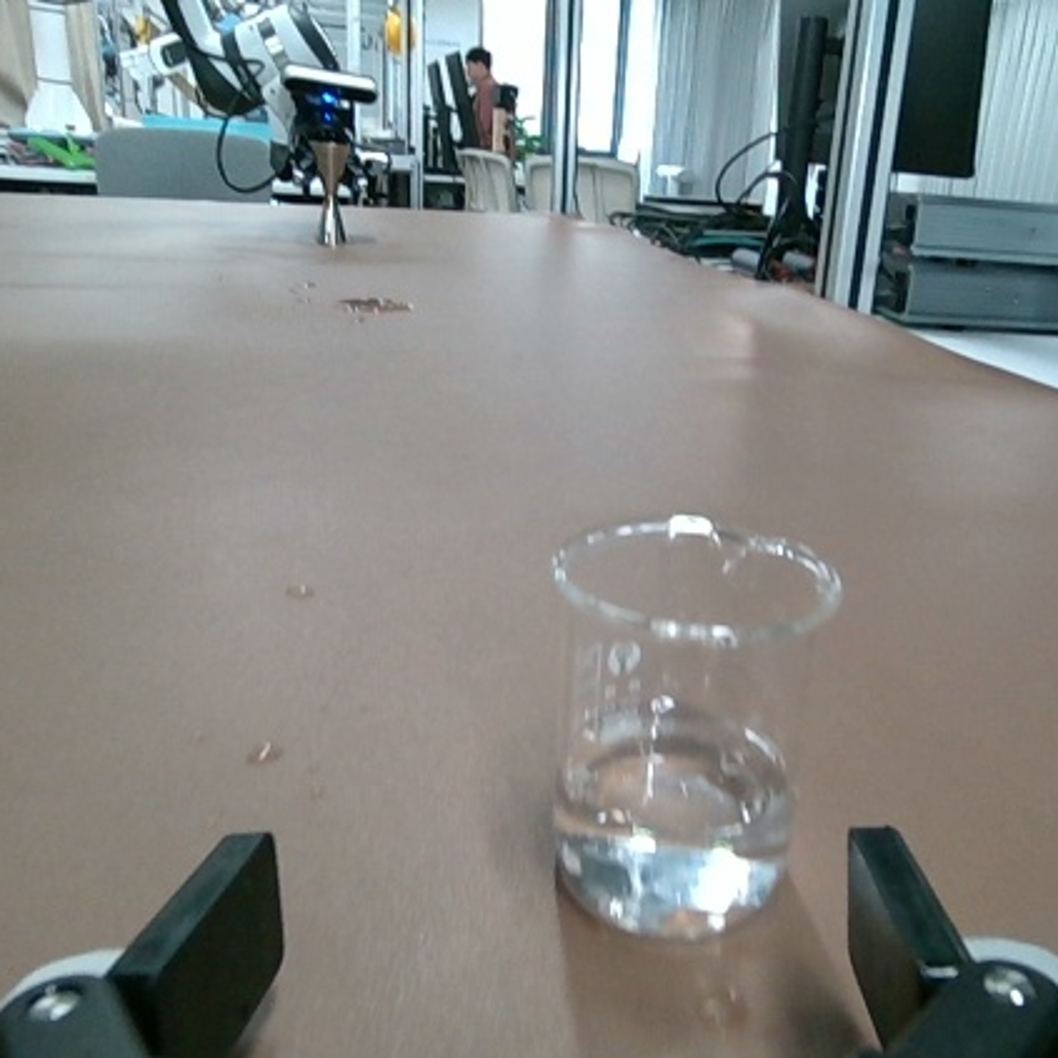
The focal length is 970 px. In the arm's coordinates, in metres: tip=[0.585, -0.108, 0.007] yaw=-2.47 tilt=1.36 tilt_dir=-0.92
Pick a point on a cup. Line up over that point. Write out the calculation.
Cup: at (651, 774)
Where the gripper would land: (561, 919)
Error right in the picture ≈ 0.016 m
Error up in the picture ≈ 0.032 m
Picture right, in the arm's axes = (cos(yaw), sin(yaw)) = (cos(-2.47), sin(-2.47)) = (-0.783, -0.622)
Picture up, in the arm's axes = (-sin(yaw), cos(yaw)) = (0.622, -0.783)
Move = error right × picture right + error up × picture up = 0.016 × (-0.783, -0.622) + 0.032 × (0.622, -0.783) = (0.007, -0.035) m
Goal = tip + move = (0.585, -0.108) + (0.007, -0.035) = (0.592, -0.143) m
Length of the move = √(0.007² + (-0.035)²) = 0.036 m
Lined up before the move (within 0.02 m)? 0.036 ≥ 0.02, so no
